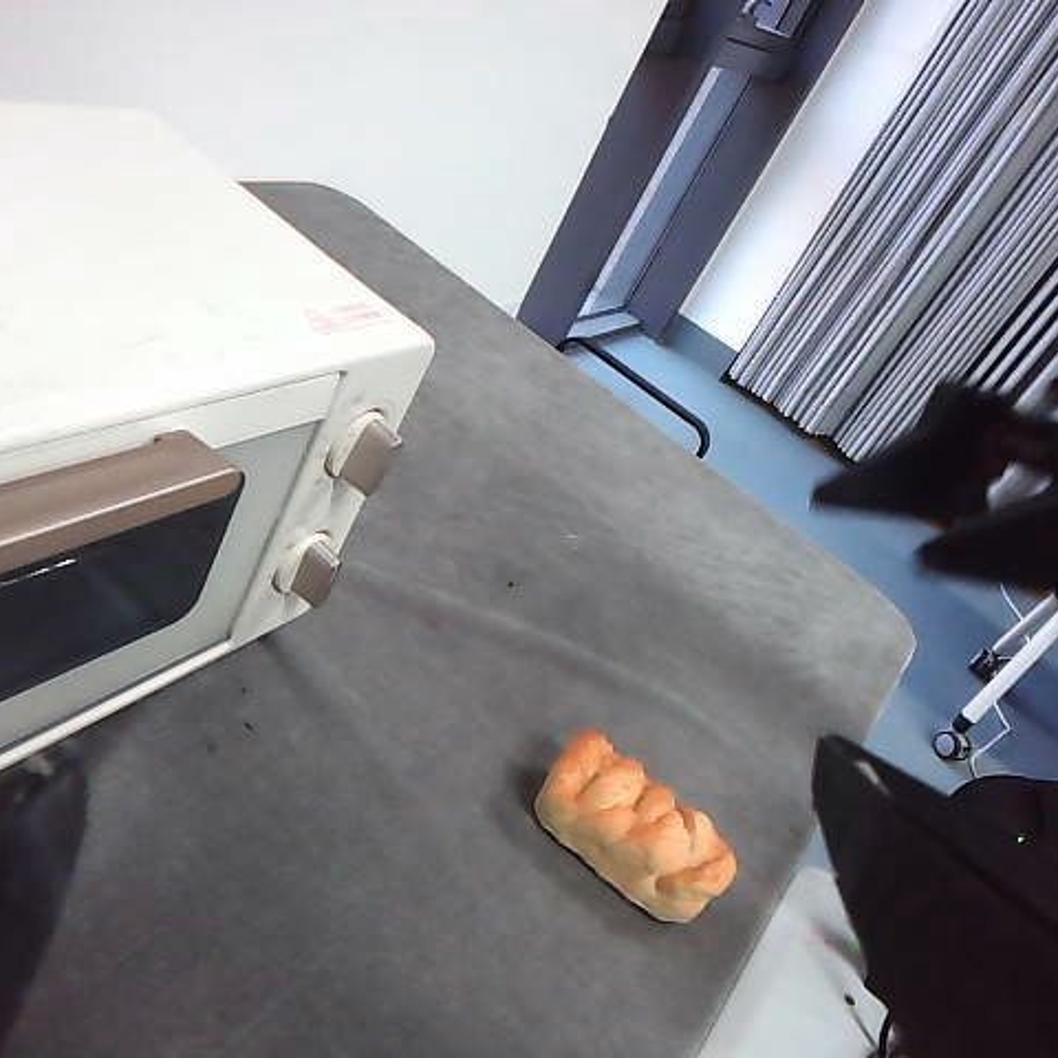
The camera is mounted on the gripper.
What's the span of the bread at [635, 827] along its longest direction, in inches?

4.1 inches

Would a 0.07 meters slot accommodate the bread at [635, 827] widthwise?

yes

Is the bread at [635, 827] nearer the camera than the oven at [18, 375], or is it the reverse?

the oven

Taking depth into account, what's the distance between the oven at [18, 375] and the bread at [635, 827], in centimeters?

36.5 centimeters

